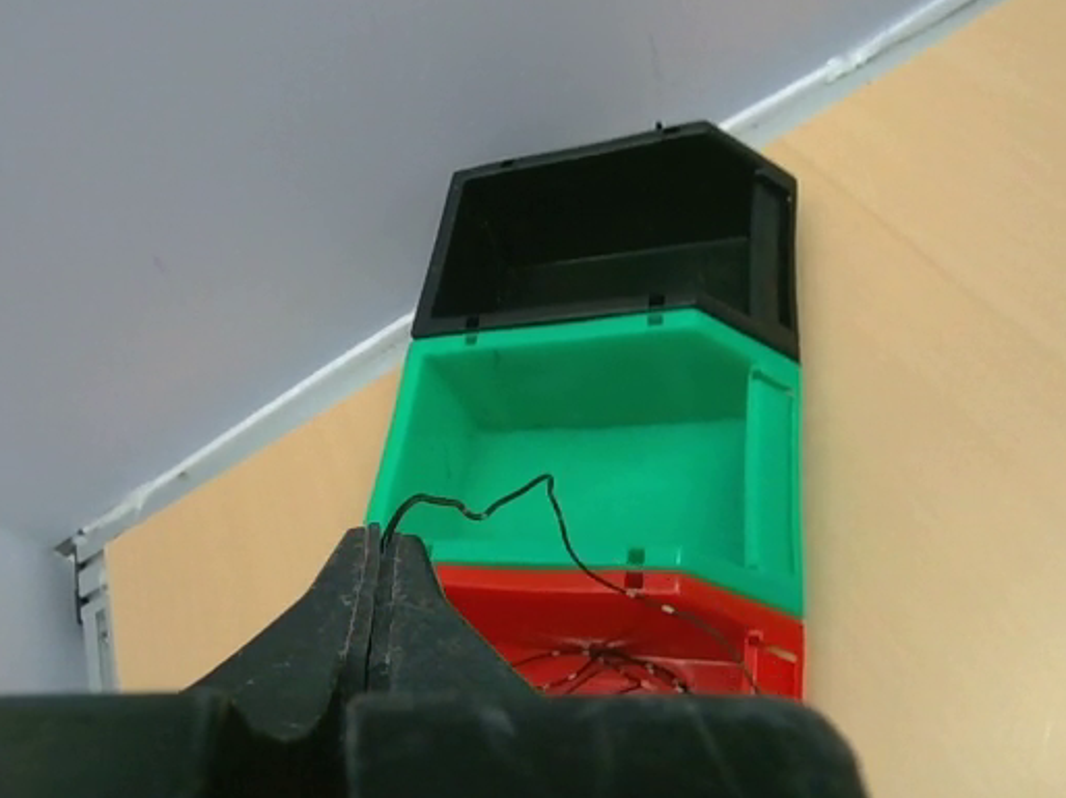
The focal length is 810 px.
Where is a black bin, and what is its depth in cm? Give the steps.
Position in the image: (658, 218)
Edge pixels: (442, 223), (794, 242)
Span in the image = √((794 − 442)² + (242 − 223)²) = 353 px
Physical span ≈ 18.2 cm
Distance = focal length × physical span ÷ span in the image = 810 × 18.2 ÷ 353 = 41.8 cm
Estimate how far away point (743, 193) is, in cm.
42.9
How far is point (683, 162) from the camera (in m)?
0.42
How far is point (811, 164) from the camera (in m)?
0.46
